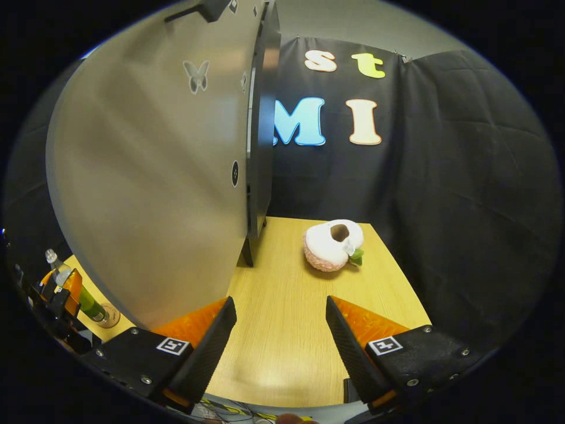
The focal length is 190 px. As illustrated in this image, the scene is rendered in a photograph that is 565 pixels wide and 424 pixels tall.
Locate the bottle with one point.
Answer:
(91, 307)

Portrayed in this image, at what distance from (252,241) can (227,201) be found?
14.13 inches

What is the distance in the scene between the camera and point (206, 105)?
0.489 feet

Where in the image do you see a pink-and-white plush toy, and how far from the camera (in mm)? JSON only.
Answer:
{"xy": [332, 244], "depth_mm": 442}

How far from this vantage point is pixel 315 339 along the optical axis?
27.5 centimetres

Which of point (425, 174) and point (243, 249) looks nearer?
point (243, 249)

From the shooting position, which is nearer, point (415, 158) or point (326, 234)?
point (326, 234)

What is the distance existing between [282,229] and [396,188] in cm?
64.1

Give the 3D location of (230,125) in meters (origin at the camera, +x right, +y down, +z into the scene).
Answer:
(-0.073, -0.140, 0.233)

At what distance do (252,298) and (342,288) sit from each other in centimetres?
21.9

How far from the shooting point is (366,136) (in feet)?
2.62

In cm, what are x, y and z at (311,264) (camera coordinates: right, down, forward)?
(7.4, 15.0, 45.7)

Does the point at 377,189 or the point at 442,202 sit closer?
the point at 442,202

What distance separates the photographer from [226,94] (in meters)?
0.19

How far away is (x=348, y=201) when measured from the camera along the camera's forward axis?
2.889 feet

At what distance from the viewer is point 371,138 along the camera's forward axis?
0.80 m

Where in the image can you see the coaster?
(110, 322)

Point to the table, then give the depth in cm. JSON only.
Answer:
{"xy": [281, 353], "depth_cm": 24.4}

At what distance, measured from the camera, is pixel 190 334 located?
7.8 centimetres

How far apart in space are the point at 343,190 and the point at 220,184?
29.33 inches

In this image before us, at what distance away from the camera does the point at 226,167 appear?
24.9 cm
